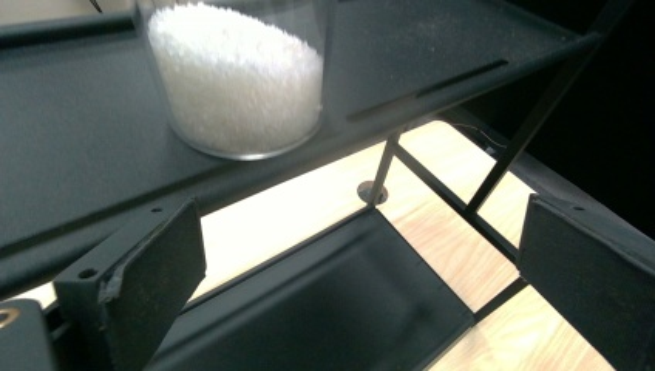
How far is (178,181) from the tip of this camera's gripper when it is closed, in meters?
0.065

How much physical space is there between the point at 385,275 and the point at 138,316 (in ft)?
1.235

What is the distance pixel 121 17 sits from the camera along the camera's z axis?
0.592ft

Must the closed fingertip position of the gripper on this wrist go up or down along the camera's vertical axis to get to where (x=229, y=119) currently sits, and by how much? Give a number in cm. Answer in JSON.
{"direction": "up", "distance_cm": 3.1}

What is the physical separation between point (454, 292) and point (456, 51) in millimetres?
307

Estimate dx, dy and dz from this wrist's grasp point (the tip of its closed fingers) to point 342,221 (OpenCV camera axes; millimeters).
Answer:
(10, 41, 342)

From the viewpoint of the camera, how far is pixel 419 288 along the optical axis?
40.8 centimetres

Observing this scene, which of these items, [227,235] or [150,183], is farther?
[227,235]

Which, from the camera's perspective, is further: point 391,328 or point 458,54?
point 391,328

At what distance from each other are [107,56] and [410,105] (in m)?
0.156

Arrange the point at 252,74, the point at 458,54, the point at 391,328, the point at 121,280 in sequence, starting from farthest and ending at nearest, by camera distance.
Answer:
1. the point at 391,328
2. the point at 458,54
3. the point at 252,74
4. the point at 121,280

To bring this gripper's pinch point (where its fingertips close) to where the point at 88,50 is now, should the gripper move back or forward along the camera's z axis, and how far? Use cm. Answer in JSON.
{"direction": "forward", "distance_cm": 6.0}

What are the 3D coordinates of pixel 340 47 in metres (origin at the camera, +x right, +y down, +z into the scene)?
(0.007, -0.080, 0.193)

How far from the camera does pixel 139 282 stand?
65 millimetres

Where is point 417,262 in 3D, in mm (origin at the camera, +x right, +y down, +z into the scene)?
(116, 98, 433)

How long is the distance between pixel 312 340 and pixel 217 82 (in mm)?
315

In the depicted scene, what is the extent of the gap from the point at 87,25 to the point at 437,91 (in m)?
0.185

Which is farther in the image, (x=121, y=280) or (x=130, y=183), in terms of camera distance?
(x=130, y=183)

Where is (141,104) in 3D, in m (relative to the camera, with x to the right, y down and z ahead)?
(-0.084, -0.037, 0.150)

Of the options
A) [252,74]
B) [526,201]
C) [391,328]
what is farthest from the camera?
[526,201]

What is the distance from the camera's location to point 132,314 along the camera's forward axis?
0.206 feet

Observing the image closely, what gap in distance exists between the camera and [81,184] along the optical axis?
4.66 inches

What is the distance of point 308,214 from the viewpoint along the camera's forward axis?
0.468 meters

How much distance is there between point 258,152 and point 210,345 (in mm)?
293

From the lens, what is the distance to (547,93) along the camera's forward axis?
251 mm

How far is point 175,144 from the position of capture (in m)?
0.135

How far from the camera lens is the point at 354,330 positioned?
367mm
